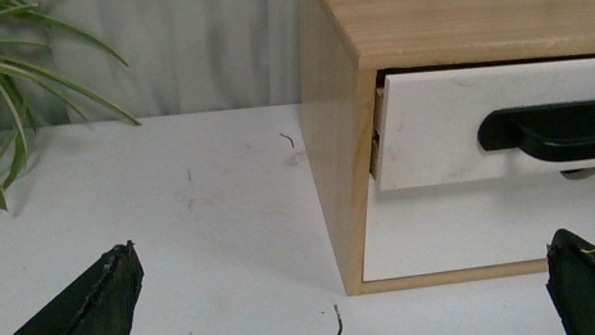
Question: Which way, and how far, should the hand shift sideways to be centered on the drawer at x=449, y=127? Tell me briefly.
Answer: 9.3cm right, more or less.

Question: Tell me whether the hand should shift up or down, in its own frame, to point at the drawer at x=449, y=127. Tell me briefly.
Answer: It's down.

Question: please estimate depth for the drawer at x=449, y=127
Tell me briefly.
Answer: That's 31.0cm.

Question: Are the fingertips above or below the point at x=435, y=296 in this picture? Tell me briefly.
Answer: In the picture, the fingertips are above the point at x=435, y=296.

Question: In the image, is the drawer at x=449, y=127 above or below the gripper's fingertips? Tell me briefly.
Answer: The drawer at x=449, y=127 appears above the gripper's fingertips in the image.

